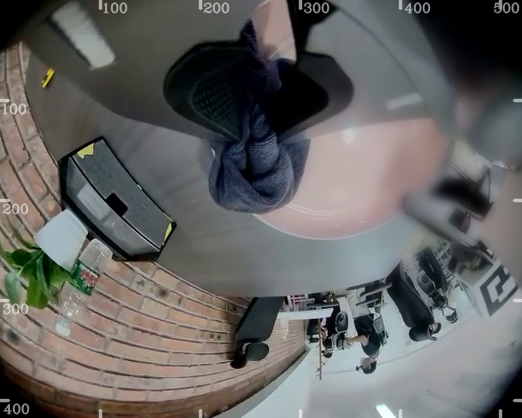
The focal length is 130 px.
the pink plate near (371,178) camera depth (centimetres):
13.6
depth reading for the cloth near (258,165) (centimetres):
9.4
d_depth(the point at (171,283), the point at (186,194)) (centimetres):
24.8
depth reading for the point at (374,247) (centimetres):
24.9
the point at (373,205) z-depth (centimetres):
14.5
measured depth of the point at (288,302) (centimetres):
114.0
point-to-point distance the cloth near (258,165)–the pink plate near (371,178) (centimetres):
14.4
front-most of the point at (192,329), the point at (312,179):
point at (312,179)
